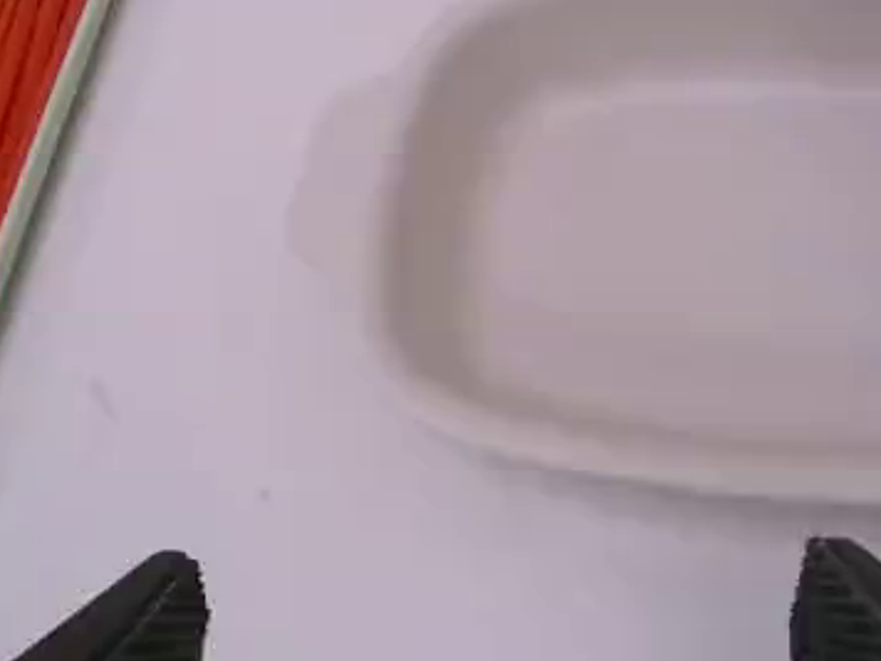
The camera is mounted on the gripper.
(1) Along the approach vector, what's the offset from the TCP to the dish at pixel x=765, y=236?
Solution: roughly 7.0 inches
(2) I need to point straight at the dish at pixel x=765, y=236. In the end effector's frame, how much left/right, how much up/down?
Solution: right: 2.9 inches / down: 1.8 inches
